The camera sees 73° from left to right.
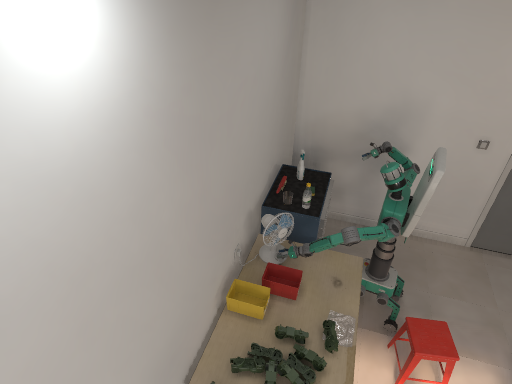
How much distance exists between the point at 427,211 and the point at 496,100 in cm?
126.3

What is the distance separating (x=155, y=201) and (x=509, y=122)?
3.164 metres

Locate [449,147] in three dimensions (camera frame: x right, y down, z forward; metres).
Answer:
(1.822, -0.419, 3.233)

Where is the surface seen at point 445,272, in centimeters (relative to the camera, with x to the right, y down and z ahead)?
(189.8, 80.6, 343.9)

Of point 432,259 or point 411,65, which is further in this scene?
point 432,259

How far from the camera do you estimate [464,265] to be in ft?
11.549

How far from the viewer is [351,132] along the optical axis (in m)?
3.446

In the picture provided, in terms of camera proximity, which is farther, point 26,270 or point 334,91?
point 334,91

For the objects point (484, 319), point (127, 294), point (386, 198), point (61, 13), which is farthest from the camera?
point (484, 319)

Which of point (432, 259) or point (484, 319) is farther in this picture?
point (432, 259)

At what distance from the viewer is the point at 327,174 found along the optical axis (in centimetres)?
309.6

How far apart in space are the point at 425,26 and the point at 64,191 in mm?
2995

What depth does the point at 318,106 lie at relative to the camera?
133.95 inches

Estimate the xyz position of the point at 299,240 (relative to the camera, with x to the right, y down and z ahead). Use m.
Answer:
(0.350, 0.390, 2.761)

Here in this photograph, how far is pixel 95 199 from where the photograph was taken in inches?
34.68

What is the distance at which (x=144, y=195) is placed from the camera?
1097 mm

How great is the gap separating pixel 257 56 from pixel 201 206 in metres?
0.940

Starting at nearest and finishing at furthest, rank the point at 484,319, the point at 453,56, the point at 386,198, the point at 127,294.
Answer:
the point at 127,294
the point at 386,198
the point at 453,56
the point at 484,319

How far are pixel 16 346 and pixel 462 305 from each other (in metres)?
3.450

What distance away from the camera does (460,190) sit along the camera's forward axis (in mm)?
3431

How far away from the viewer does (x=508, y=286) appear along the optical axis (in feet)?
10.858

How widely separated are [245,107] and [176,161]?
0.773 m

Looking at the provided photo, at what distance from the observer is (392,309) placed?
120.98 inches
